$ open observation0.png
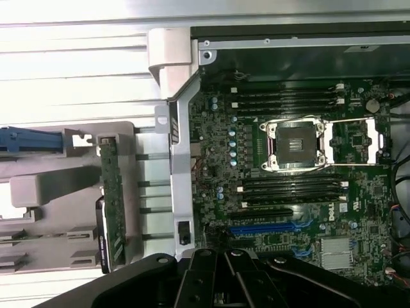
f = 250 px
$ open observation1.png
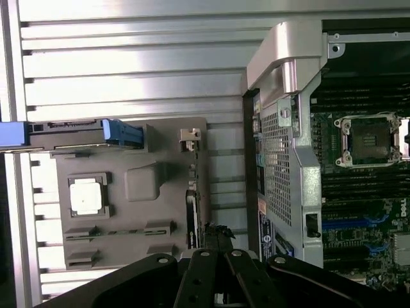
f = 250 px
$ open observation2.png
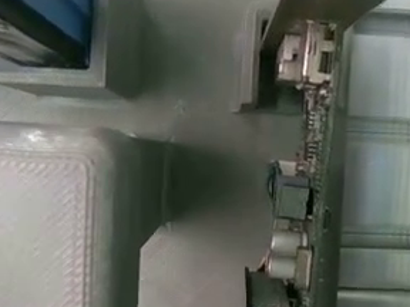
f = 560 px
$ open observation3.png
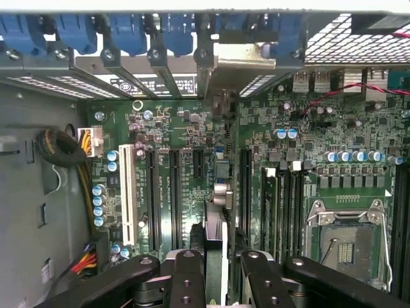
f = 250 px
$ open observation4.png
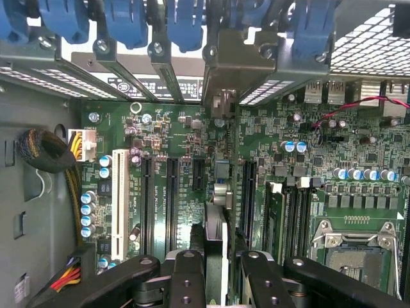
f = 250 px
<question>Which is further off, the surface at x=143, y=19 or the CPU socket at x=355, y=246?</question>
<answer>CPU socket at x=355, y=246</answer>
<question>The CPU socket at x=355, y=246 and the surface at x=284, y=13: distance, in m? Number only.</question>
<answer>0.207</answer>
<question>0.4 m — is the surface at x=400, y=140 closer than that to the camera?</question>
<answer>Yes</answer>
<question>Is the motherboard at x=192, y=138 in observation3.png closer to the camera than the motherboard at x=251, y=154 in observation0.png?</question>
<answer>Yes</answer>
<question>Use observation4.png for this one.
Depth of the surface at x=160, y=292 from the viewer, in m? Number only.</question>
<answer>0.089</answer>
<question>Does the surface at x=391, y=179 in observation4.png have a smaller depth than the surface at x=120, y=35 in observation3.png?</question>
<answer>No</answer>
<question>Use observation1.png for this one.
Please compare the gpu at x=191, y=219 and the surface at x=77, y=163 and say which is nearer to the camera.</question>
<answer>gpu at x=191, y=219</answer>
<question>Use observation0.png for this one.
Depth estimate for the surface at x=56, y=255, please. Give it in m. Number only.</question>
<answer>0.365</answer>
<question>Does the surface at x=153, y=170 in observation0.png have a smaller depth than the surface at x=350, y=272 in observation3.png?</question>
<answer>No</answer>
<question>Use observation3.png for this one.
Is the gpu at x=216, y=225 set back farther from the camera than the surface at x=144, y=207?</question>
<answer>No</answer>
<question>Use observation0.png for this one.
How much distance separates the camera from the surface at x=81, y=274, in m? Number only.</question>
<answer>0.374</answer>
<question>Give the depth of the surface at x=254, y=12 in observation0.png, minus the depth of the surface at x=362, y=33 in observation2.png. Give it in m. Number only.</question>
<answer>0.165</answer>
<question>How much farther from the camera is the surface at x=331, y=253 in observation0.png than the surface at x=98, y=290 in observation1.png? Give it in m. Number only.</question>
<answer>0.283</answer>
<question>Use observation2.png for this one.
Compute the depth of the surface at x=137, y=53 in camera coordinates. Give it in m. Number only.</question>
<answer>0.196</answer>
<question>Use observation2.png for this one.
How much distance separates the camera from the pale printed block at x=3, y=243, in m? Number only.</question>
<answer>0.061</answer>
